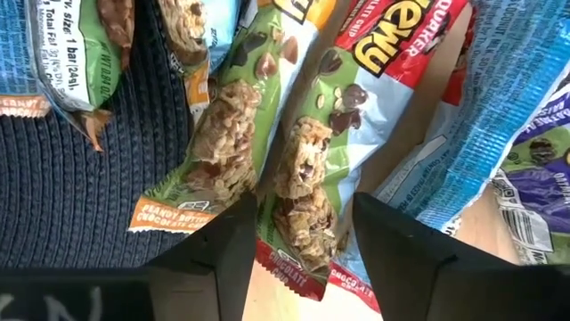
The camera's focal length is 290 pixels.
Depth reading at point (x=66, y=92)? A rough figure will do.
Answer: 82 mm
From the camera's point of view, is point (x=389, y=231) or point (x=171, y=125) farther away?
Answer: point (x=171, y=125)
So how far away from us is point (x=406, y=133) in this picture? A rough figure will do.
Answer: 109 mm
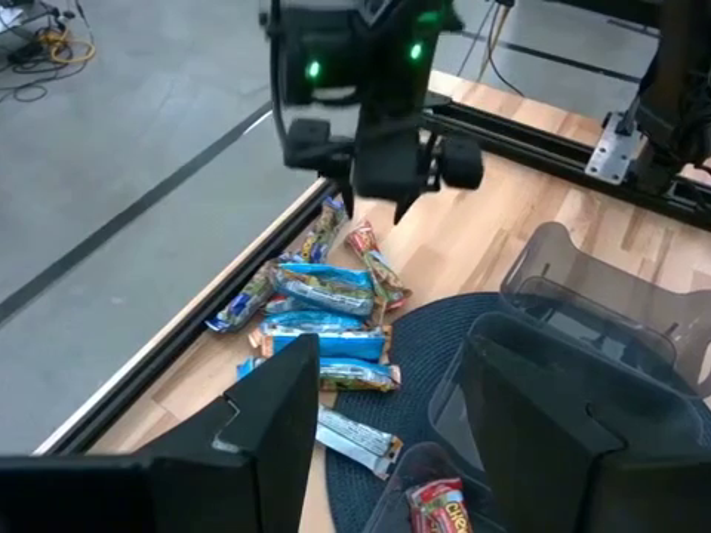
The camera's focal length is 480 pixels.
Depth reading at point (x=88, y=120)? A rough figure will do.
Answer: 2252 mm
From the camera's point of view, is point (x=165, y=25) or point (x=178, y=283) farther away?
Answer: point (x=165, y=25)
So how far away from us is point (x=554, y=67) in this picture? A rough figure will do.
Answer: 2575 mm
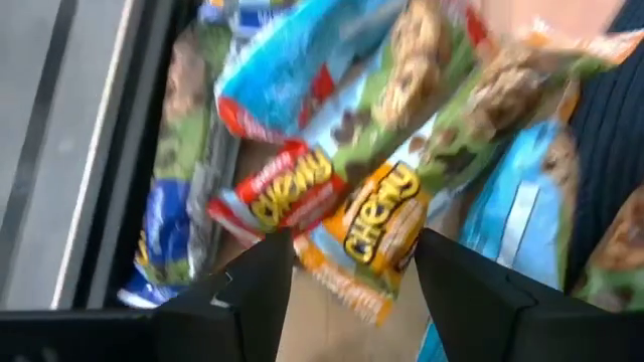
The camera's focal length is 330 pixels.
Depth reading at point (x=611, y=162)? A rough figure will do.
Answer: 109 mm
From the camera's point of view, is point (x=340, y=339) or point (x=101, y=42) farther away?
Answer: point (x=101, y=42)
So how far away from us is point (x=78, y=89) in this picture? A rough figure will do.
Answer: 1174 mm
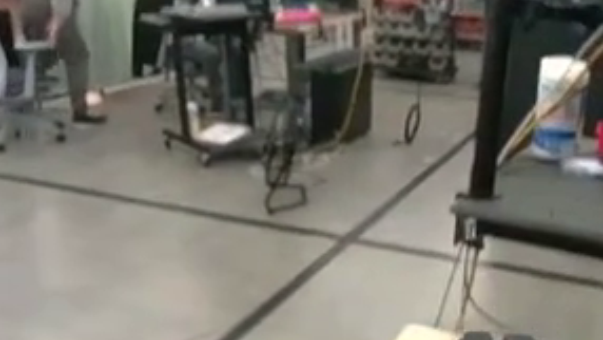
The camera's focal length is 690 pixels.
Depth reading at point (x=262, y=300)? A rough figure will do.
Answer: 2594 mm
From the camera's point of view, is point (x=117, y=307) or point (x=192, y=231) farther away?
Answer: point (x=192, y=231)
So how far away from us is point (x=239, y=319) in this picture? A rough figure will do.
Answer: 2495 mm
